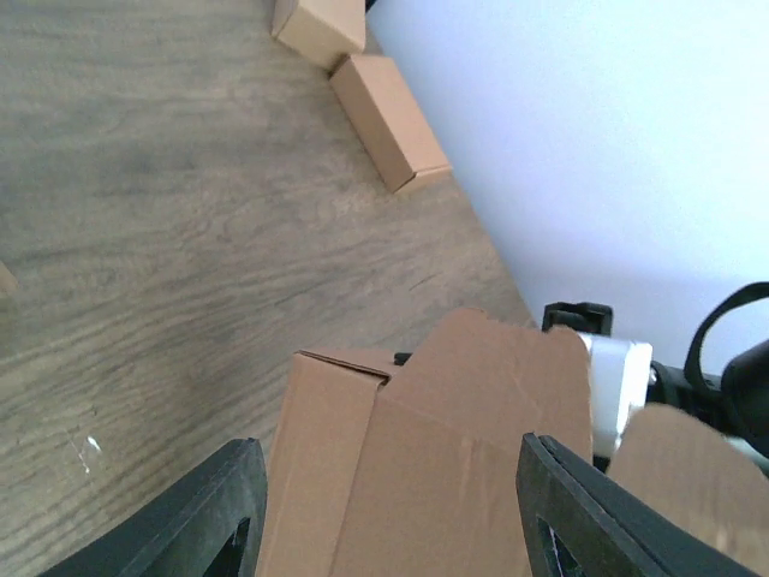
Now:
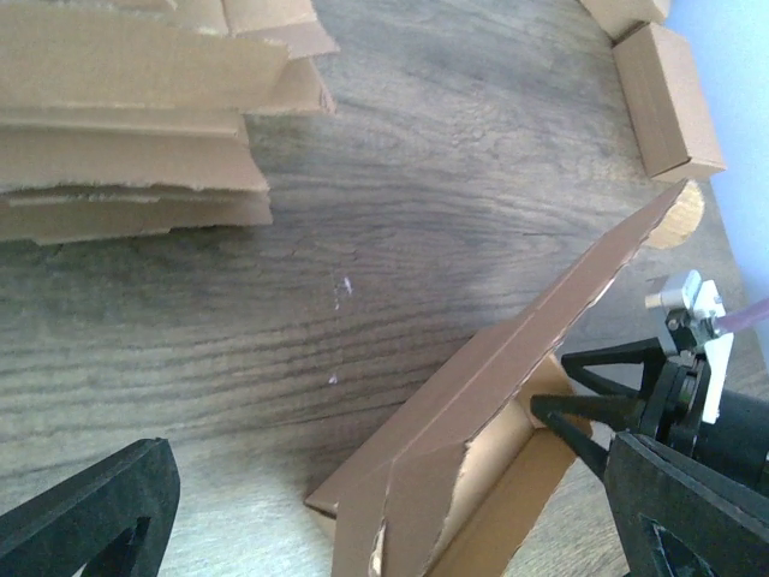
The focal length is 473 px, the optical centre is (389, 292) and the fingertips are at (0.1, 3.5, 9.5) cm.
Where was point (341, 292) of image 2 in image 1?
[88, 454]
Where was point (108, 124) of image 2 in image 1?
out of view
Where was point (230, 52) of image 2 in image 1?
out of view
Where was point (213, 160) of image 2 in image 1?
out of view
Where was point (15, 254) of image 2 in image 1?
out of view
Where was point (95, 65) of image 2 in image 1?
out of view
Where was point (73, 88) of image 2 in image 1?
out of view
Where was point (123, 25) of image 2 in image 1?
out of view
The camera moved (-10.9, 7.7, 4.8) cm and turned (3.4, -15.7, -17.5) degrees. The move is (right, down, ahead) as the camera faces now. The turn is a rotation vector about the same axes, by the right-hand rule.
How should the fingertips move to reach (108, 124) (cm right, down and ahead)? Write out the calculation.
Same point in image 1: out of view, so can't triangulate
Depth ≈ 24.4 cm
Right of the camera ≈ -14.7 cm
Down from the camera ≈ -8.8 cm
Offset = (right, down, depth) − fingertips = (-14.7, -8.8, 24.4) − (0.1, 3.5, 9.5) = (-14.8, -12.3, 14.9) cm
If I closed now, would that point be between the fingertips? no
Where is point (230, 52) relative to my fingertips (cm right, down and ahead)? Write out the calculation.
Same point in image 1: out of view, so can't triangulate
Depth ≈ 22.3 cm
Right of the camera ≈ -7.6 cm
Down from the camera ≈ -11.5 cm
Offset = (right, down, depth) − fingertips = (-7.6, -11.5, 22.3) − (0.1, 3.5, 9.5) = (-7.7, -15.0, 12.8) cm
If I closed now, would that point be between the fingertips? no
